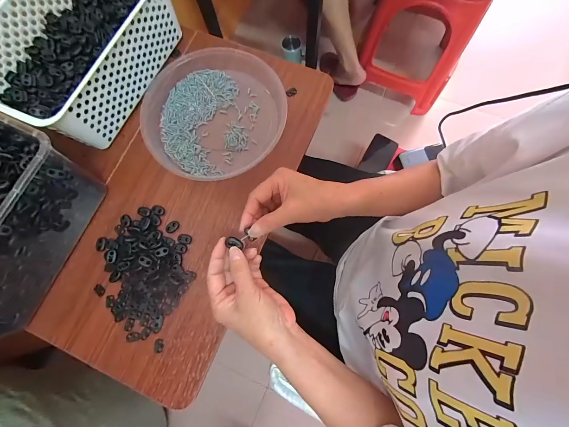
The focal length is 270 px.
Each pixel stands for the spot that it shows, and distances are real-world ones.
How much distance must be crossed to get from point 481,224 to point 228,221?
335 millimetres

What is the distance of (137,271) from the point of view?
0.408m

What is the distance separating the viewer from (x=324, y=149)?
3.608 ft

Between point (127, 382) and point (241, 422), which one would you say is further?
point (241, 422)

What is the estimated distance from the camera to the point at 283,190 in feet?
1.022

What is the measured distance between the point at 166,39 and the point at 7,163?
313mm

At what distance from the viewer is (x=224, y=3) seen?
1.068 m

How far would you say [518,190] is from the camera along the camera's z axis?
0.217m

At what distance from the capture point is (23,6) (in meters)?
0.427

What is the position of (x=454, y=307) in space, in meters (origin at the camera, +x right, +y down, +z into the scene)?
(0.136, 0.075, 0.215)

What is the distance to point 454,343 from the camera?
0.662ft

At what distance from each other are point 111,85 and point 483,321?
53.7 cm

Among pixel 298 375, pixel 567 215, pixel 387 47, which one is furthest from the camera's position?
pixel 387 47

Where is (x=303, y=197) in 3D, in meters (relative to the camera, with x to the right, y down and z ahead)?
(0.022, -0.018, 0.305)

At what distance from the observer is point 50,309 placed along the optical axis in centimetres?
42.1

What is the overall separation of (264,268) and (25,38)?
546mm

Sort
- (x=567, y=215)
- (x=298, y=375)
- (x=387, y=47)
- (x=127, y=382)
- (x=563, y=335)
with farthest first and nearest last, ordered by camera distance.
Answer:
1. (x=387, y=47)
2. (x=127, y=382)
3. (x=298, y=375)
4. (x=567, y=215)
5. (x=563, y=335)

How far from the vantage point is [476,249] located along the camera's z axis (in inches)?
8.16

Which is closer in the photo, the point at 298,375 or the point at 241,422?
the point at 298,375

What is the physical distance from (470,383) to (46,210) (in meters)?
0.487

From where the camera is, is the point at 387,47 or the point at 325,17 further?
the point at 387,47

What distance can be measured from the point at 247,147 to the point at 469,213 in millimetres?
330

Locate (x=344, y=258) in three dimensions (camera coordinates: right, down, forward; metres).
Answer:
(0.104, 0.078, 0.466)
